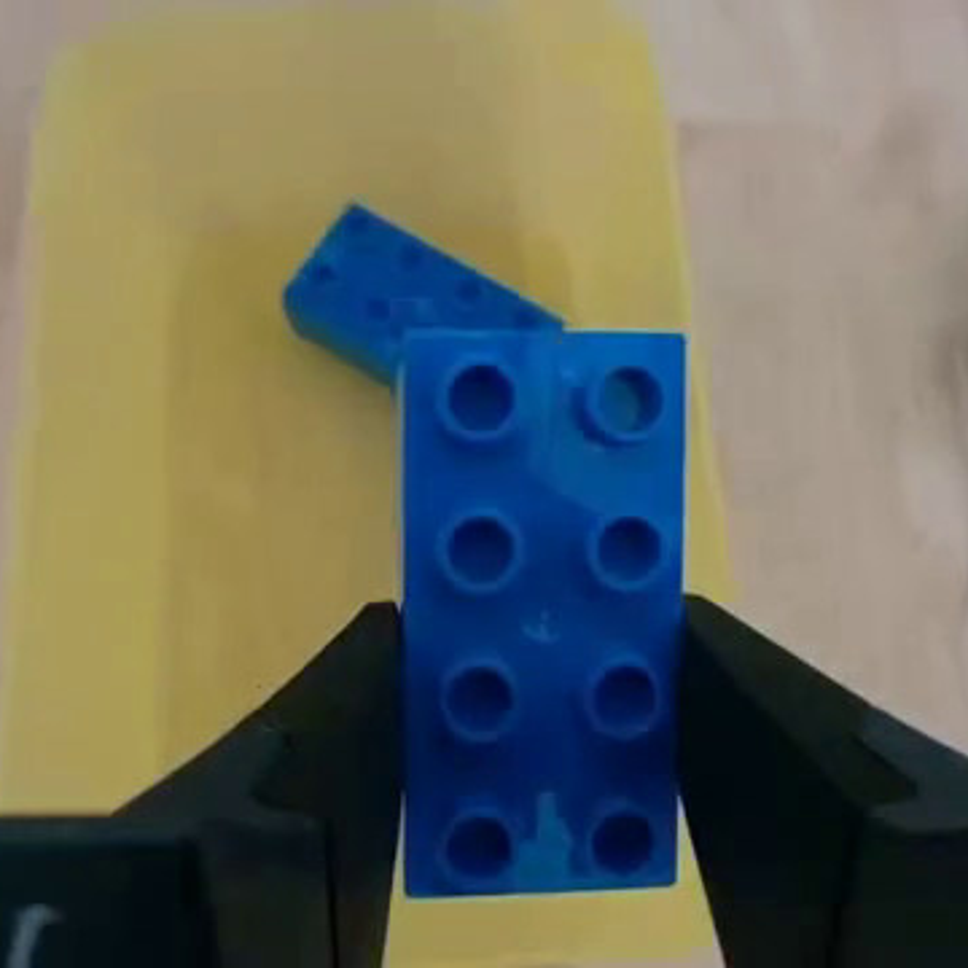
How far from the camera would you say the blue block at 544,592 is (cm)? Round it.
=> Close to 9 centimeters.
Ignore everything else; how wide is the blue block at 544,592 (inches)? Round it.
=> Just about 1 inch.
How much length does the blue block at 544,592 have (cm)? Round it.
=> I make the blue block at 544,592 about 6 centimeters.
